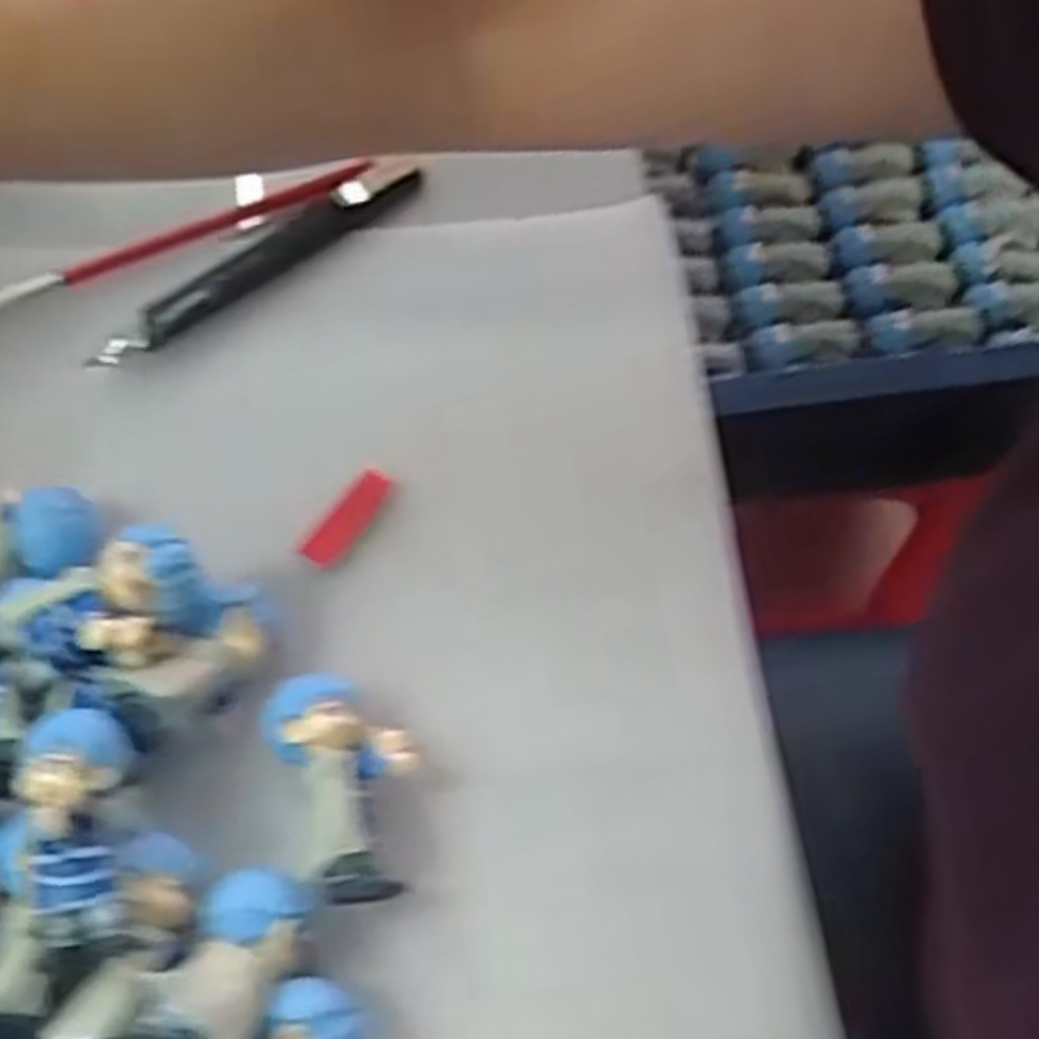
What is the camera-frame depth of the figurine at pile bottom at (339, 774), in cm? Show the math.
Edge pixels: (322, 673), (385, 900)
Actual size parallel to the image plane ≈ 6.5 cm
Size in pixels = √((385 - 322)² + (900 - 673)²) = 236 px
Focal length ≈ 1200 px
Depth = focal length × actual size / size in pixels = 1200 × 6.5 / 236 = 33.1 cm
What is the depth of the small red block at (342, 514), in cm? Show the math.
Edge pixels: (386, 474), (310, 563)
Actual size parallel to the image plane ≈ 3.7 cm
Size in pixels = √((386 - 310)² + (563 - 474)²) = 117 px
Depth = focal length × actual size / size in pixels = 1200 × 3.7 / 117 = 37.9 cm
